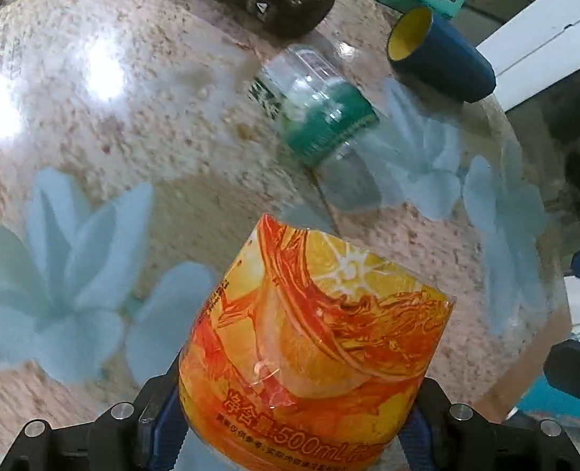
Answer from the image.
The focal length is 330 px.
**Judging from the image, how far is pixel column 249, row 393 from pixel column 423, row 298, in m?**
approx. 0.041 m

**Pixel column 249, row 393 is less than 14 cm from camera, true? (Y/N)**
Y

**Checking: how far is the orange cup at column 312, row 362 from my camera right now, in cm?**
approx. 5.8 cm

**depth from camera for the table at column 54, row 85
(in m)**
approx. 0.203 m

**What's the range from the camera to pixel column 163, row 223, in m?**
approx. 0.212 m

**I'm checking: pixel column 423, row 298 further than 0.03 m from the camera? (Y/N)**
Y

